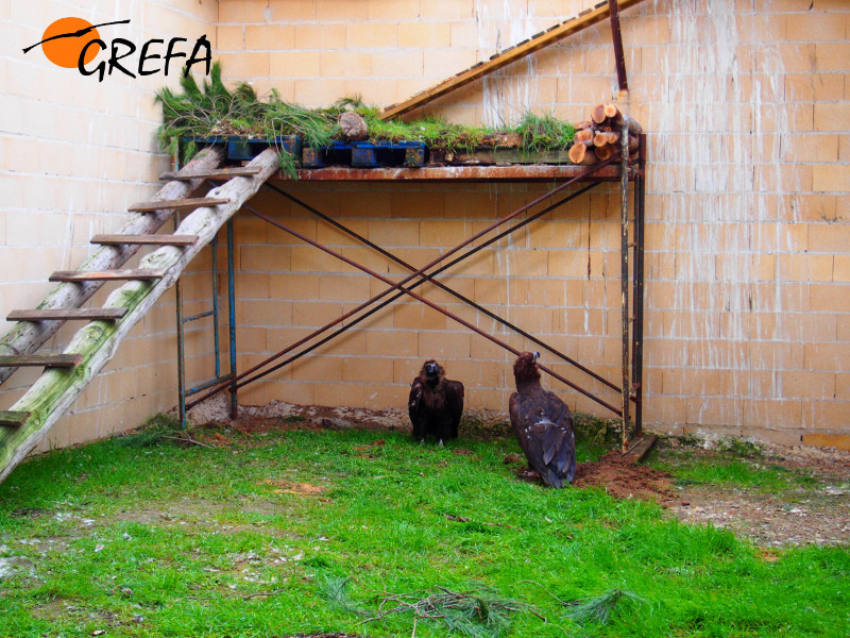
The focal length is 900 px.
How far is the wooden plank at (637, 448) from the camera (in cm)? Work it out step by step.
Opposite edges: (653, 434), (628, 462)
True size ≈ 31.1 cm
Size in pixels = √((653 − 628)² + (462 − 434)²) = 38 px
Depth = focal length × true size / size in pixels = 900 × 31.1 / 38 = 736.6 cm
